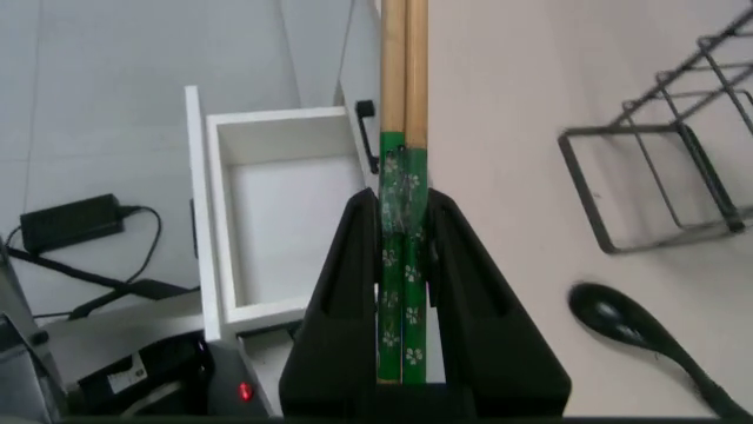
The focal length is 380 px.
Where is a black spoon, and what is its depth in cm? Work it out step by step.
Pixel: (622, 318)
Edge pixels: (571, 287), (726, 392)
Size in the image = √((726 − 571)² + (392 − 287)²) = 187 px
True size ≈ 13.8 cm
Depth = focal length × true size / size in the image = 380 × 13.8 / 187 = 28.0 cm
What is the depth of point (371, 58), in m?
0.47
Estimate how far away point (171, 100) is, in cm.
112.7
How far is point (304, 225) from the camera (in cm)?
70.7
